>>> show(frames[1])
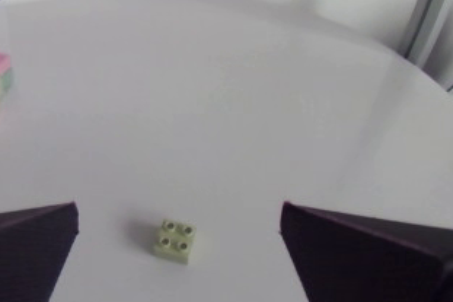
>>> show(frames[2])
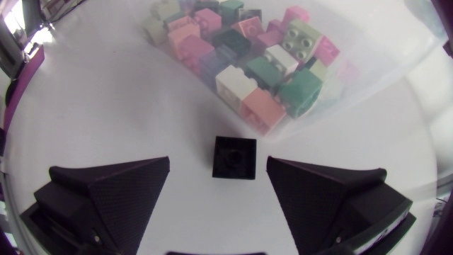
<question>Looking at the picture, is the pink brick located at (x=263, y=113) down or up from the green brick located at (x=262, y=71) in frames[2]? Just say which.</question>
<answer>down</answer>
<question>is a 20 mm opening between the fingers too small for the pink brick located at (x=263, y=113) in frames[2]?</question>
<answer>yes</answer>
